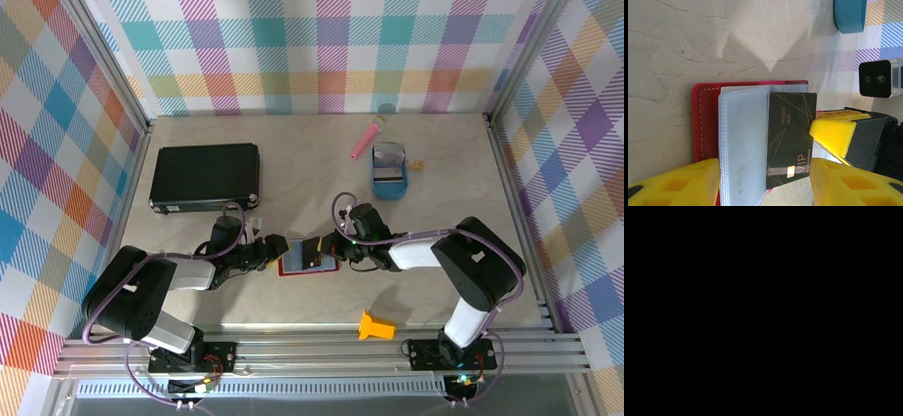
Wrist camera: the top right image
Horizontally, the black credit card located at (791, 137) is offset from the gripper to the right.
The forward offset of the black credit card located at (791, 137) from the gripper's fingertips along the gripper's pointing direction is 5.6cm.
